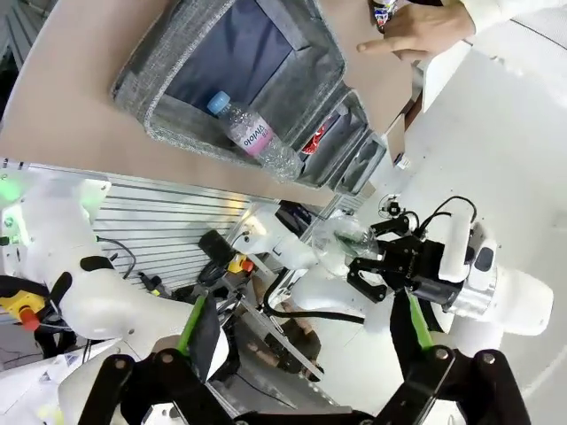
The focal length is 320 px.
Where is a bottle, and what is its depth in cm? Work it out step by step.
Position in the image: (244, 127)
Edge pixels: (244, 150), (267, 124)
Apparent size = sqrt((267 - 244)**2 + (150 - 124)**2) = 35 px
Actual size ~ 4.8 cm
Depth = focal length * actual size / apparent size = 320 * 4.8 / 35 = 43.9 cm
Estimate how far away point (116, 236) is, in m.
0.667
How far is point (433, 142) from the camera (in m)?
3.474
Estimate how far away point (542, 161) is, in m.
2.815
